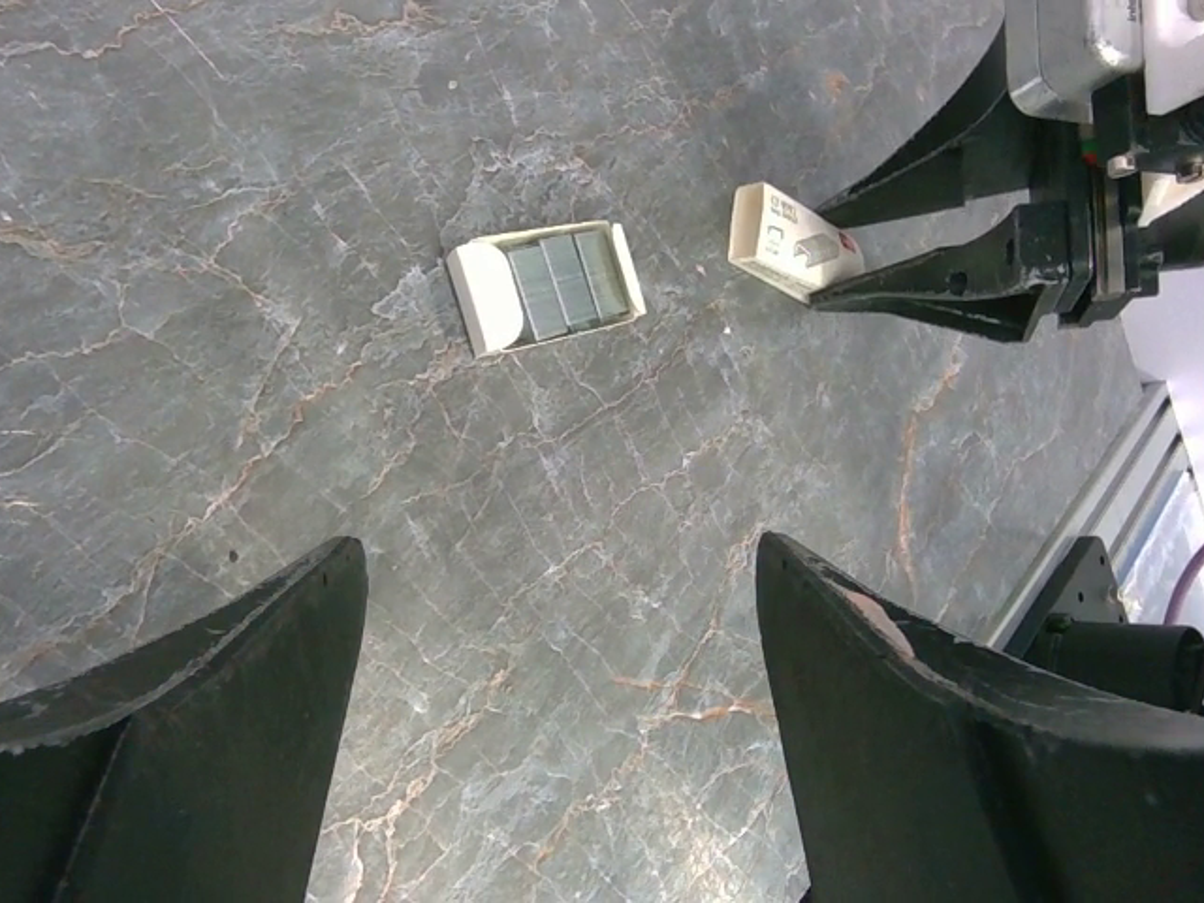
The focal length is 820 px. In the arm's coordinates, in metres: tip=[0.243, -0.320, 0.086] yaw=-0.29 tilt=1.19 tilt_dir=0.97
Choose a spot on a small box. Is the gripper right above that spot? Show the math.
Small box: at (791, 249)
Where the gripper would land: (383, 575)
Gap right in the image ≈ 0.150 m
Gap up in the image ≈ 0.125 m
Image right, in the arm's axes = (cos(yaw), sin(yaw)) = (cos(-0.29), sin(-0.29)) = (0.958, -0.286)
Image up, in the arm's axes = (-sin(yaw), cos(yaw)) = (0.286, 0.958)
Move = gap right * image right + gap up * image up = 0.150 * (0.958, -0.286) + 0.125 * (0.286, 0.958) = (0.179, 0.077) m
Goal = tip + move = (0.243, -0.320) + (0.179, 0.077) = (0.422, -0.243) m
Distance to move = sqrt(0.179^2 + 0.077^2) = 0.195 m
Lined up (within 0.02 m)? 0.195 >= 0.02, so no
